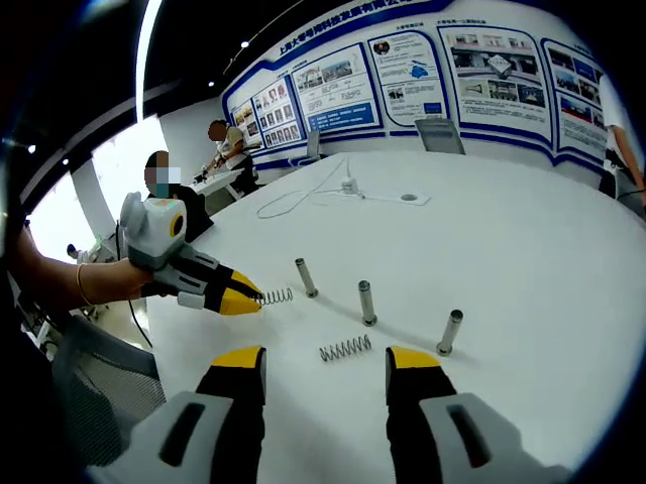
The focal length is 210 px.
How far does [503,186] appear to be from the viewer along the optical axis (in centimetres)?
42.8

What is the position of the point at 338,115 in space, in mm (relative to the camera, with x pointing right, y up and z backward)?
(146, 1660, -2244)

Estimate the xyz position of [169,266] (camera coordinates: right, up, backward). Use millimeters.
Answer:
(-178, -19, -190)

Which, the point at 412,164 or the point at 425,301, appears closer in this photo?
the point at 425,301

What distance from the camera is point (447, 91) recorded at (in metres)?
1.293

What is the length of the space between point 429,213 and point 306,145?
2.956 meters

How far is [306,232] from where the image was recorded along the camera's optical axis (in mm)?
443

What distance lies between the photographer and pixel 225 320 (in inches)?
10.93

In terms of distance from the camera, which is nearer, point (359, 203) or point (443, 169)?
point (359, 203)

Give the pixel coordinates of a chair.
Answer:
(86, 394)

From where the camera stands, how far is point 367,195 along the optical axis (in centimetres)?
53.6

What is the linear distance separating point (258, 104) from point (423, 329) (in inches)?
156.65

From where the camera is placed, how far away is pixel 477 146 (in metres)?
1.443

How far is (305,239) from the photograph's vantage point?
0.418m

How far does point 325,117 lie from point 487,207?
2.613 meters

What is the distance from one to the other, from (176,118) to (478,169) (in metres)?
5.012

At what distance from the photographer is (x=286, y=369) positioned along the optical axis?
0.645 ft

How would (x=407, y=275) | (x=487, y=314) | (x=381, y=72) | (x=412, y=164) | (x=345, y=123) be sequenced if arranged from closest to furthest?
(x=487, y=314), (x=407, y=275), (x=412, y=164), (x=381, y=72), (x=345, y=123)
